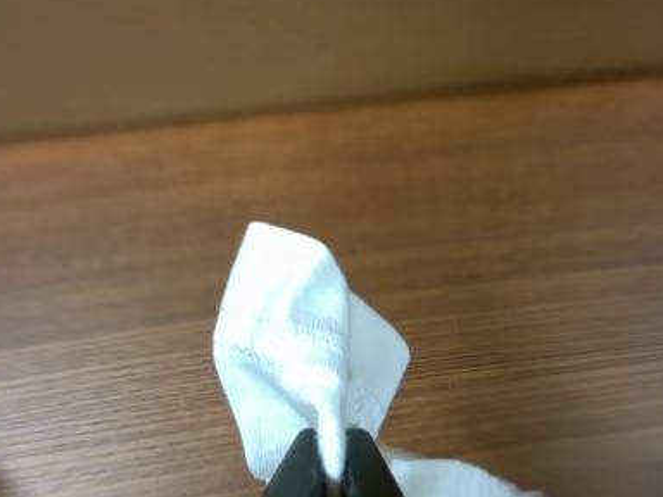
(1) Quick sanity check: the spot at column 432, row 446 more than 50 cm out from the camera? Answer yes or no.
Solution: no
(2) how far is it the spot at column 214, row 152 to the spot at column 221, row 61
Measure in centimeters. Round it.
Solution: around 5 cm
(3) How much distance separates the camera from the spot at column 214, row 152, in centimeters? Round it.
Solution: around 27 cm
(4) From the spot at column 385, row 159, how far is the spot at column 292, row 52, in centimeters? Round it.
Solution: around 7 cm
(5) Depth comparison between the spot at column 385, row 159 and the spot at column 208, row 421: which is farther?
Solution: the spot at column 385, row 159
(6) Depth estimate for the spot at column 221, row 61, please. Measure in centimeters. Round it.
Solution: around 24 cm
(7) Camera-to-spot at column 208, row 428 range, in centimeters? Round it.
Solution: around 23 cm
(8) Report the depth value at the spot at column 292, row 52. Measure in centimeters. Round it.
Solution: around 24 cm
